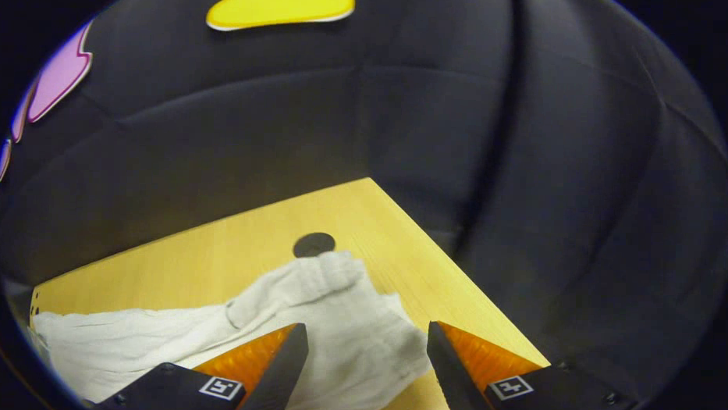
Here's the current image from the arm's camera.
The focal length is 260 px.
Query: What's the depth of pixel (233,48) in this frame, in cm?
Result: 18.2 cm
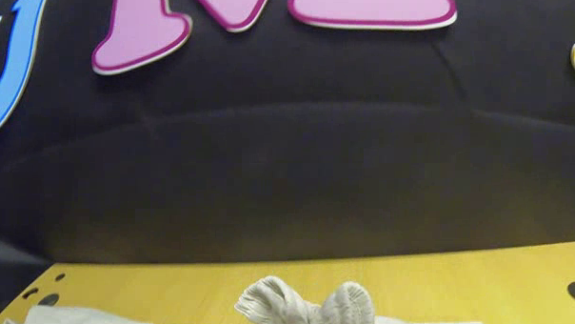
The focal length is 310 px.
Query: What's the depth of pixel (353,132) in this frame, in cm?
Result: 33.3 cm
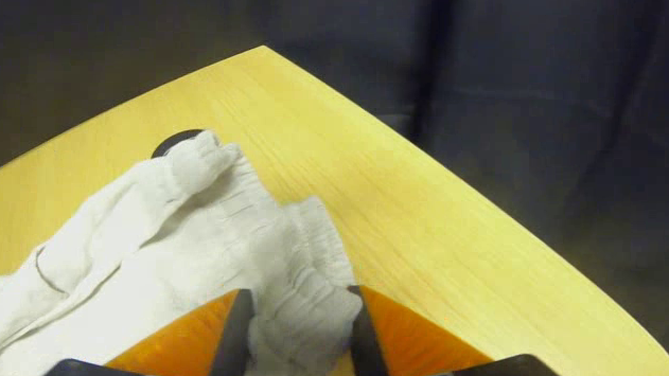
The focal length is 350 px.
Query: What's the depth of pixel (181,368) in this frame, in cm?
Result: 7.3 cm
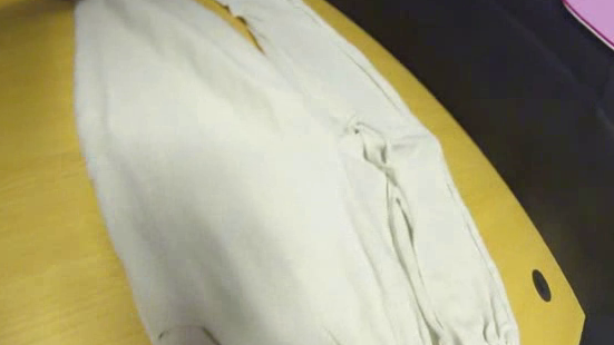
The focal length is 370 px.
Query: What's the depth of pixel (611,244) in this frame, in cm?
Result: 36.2 cm
